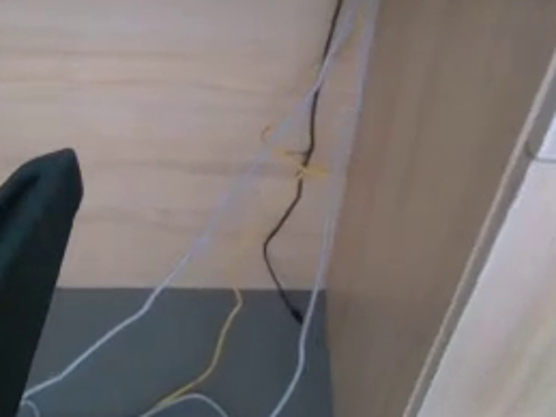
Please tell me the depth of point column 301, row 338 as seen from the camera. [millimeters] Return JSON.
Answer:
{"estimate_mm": 1266}
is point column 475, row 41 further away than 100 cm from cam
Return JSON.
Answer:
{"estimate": false}
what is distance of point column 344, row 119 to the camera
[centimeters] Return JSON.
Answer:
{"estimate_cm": 104.4}
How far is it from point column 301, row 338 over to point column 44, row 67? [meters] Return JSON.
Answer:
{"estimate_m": 0.613}
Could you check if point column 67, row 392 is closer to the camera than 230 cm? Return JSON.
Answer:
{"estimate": true}
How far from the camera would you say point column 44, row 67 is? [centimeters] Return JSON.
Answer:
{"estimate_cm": 98.6}
